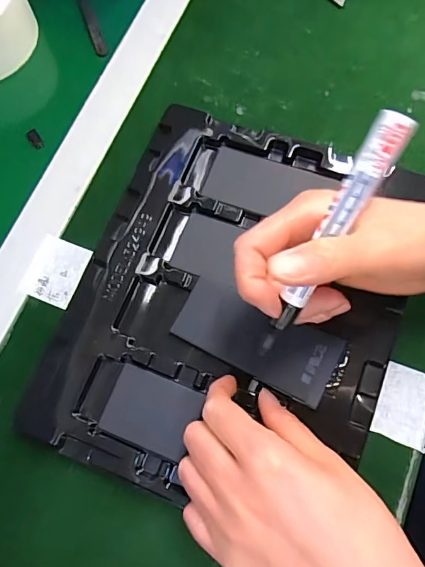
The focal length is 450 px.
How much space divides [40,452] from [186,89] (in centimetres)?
31.4

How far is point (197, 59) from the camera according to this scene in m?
0.400

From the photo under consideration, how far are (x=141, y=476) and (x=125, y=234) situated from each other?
0.169 meters

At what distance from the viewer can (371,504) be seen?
23.0cm

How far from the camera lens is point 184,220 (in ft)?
1.112

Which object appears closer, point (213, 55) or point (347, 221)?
point (347, 221)

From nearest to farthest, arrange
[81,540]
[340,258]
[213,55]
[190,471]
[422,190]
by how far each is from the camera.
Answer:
1. [340,258]
2. [190,471]
3. [81,540]
4. [422,190]
5. [213,55]

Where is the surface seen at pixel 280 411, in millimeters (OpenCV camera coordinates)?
(41, 79, 276)

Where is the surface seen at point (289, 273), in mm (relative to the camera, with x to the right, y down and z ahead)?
(35, -4, 208)

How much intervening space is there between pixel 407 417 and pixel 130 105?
334 millimetres

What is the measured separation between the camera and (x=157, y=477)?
0.929ft

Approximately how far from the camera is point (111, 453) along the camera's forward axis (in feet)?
0.945

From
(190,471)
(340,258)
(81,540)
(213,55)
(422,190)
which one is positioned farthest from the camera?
(213,55)

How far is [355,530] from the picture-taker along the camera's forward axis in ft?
0.713

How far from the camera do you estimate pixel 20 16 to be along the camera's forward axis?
393 mm

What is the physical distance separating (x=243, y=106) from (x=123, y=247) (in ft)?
0.542

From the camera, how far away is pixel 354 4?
16.53 inches

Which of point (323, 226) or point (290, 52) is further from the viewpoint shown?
point (290, 52)

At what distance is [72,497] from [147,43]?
0.380 m

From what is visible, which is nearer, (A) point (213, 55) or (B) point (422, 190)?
(B) point (422, 190)

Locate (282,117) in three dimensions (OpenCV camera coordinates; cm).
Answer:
(5.8, -14.0, 38.7)

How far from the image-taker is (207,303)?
31.7cm

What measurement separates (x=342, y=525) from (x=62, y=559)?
0.584 ft
